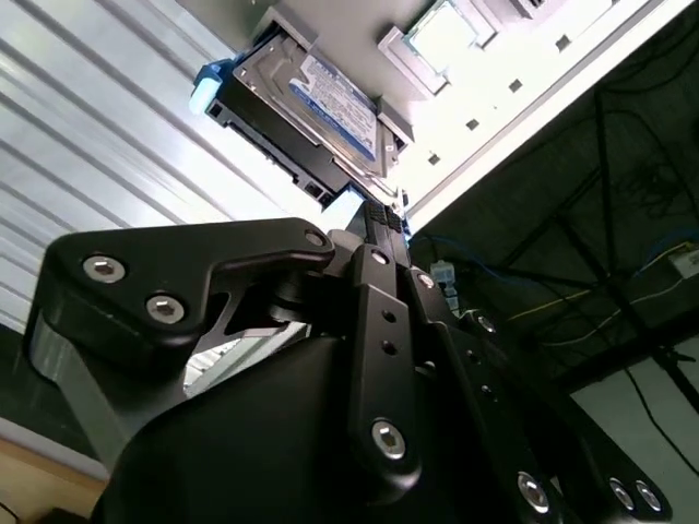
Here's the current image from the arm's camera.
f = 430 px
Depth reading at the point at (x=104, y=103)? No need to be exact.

34 cm

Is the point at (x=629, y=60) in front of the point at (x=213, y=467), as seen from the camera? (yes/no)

No

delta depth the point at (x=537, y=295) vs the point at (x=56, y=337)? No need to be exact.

134 cm

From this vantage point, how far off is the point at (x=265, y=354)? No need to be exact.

49 cm

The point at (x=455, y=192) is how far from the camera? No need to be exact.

37 cm

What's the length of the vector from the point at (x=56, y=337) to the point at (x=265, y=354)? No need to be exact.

43 cm

